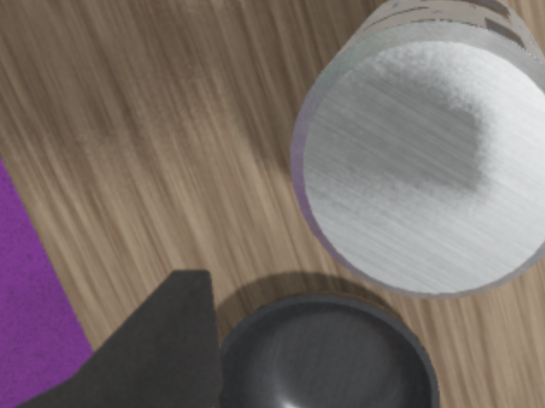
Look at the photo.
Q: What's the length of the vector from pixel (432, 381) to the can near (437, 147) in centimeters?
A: Roughly 14.6 cm.
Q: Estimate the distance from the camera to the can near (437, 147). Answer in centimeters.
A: Roughly 18.8 cm.
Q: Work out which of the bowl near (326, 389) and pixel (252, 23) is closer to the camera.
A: Pixel (252, 23).
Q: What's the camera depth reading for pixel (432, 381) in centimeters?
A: Roughly 30.5 cm.
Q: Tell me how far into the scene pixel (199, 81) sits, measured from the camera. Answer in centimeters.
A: Roughly 31.3 cm.
